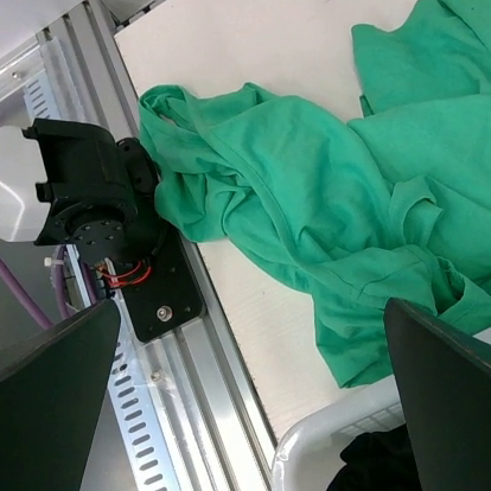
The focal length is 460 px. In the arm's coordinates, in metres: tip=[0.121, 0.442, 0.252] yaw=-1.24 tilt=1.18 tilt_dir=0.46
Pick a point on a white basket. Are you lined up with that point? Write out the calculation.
White basket: at (306, 460)
Where the gripper would land if lowered straight down: (341, 355)
Gap right in the image ≈ -0.012 m
Gap up in the image ≈ -0.063 m
Image right, in the arm's axes = (cos(yaw), sin(yaw)) = (cos(-1.24), sin(-1.24)) = (0.325, -0.946)
Image up, in the arm's axes = (-sin(yaw), cos(yaw)) = (0.946, 0.325)
Move = gap right × image right + gap up × image up = -0.012 × (0.325, -0.946) + (-0.063) × (0.946, 0.325) = (-0.063, -0.009) m
Target = tip + move = (0.121, 0.442) + (-0.063, -0.009) = (0.058, 0.433) m
Length of the move = √((-0.063)² + (-0.009)²) = 0.064 m
Lined up (within 0.02 m)? 0.064 ≥ 0.02, so no
